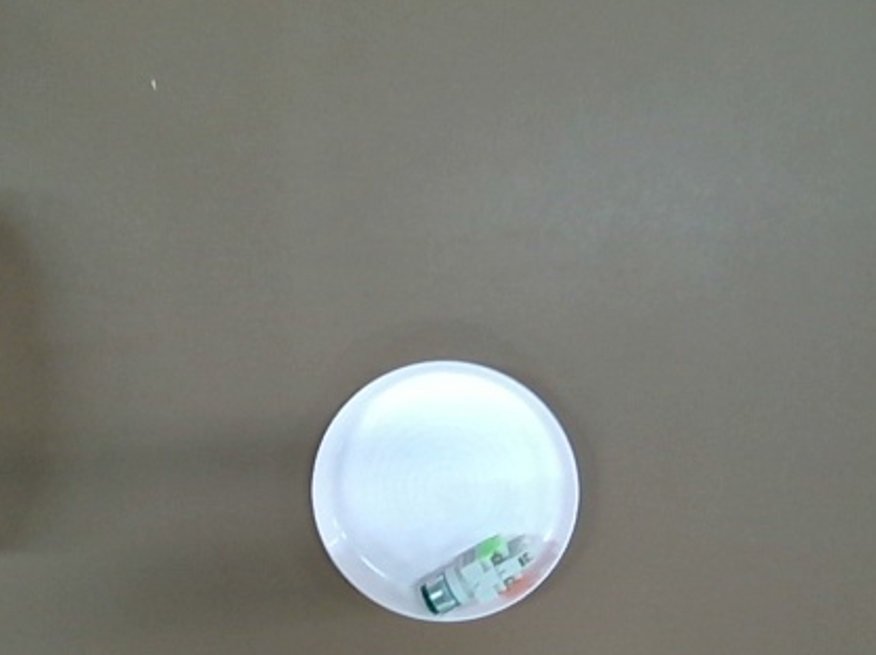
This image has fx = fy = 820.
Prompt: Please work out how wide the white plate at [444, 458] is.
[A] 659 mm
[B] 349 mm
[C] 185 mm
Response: [C]

